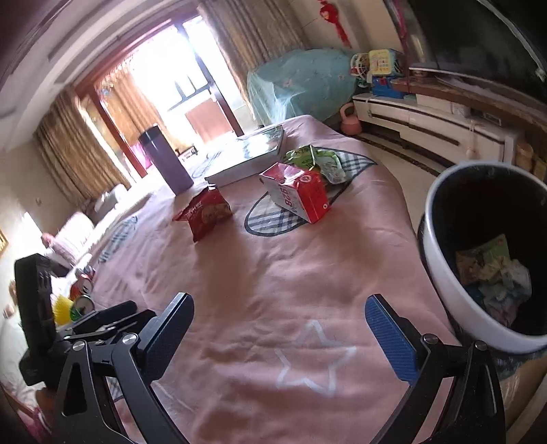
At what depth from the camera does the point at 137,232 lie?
17.80 inches

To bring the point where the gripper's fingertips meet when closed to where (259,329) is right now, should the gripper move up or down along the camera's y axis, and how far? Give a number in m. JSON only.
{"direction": "down", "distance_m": 0.042}

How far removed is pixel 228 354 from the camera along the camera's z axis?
0.503ft

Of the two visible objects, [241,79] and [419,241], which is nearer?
[419,241]

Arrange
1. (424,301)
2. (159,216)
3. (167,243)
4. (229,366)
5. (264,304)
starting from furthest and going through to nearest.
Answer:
(159,216)
(167,243)
(264,304)
(229,366)
(424,301)

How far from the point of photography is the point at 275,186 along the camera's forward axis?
245 mm

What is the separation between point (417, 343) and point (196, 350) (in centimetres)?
18.0

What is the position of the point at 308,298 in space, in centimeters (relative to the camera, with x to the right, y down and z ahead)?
(2.5, 5.2, 16.4)

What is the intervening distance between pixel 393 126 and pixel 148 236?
1.371m

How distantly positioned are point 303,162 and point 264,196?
7.6 cm

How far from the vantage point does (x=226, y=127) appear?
10.464 feet

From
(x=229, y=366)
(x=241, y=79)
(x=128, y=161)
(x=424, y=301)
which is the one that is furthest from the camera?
(x=128, y=161)

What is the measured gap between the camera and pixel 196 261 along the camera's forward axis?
26.5 centimetres

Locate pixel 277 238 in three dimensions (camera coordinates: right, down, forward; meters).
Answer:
(0.000, 0.005, 0.233)

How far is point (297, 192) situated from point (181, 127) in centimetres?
388.0

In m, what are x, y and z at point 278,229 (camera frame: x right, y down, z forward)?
(0.000, -0.005, 0.242)

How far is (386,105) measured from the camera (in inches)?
38.75

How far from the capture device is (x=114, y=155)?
1.865m

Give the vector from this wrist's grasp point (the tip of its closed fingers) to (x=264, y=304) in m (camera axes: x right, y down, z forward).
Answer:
(-0.013, 0.025, 0.048)

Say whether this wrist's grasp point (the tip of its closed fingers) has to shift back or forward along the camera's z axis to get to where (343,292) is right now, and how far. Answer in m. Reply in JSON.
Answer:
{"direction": "forward", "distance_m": 0.025}

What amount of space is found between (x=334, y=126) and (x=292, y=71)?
24.07 inches

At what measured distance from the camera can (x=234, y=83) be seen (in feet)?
6.199

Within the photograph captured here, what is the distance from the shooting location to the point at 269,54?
1.707 metres

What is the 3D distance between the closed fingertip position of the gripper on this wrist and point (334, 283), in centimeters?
5.6

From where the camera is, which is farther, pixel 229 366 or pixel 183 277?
pixel 183 277

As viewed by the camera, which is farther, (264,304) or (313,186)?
(313,186)

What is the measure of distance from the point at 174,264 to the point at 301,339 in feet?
0.735
